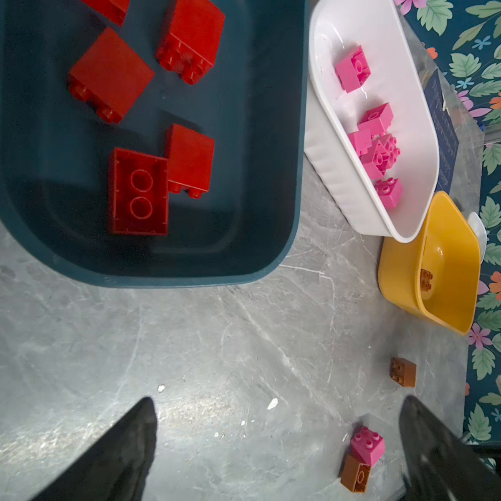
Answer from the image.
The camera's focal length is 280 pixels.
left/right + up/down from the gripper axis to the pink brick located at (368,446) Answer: 104 mm to the right, then 275 mm down
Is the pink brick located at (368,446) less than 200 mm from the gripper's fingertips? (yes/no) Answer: no
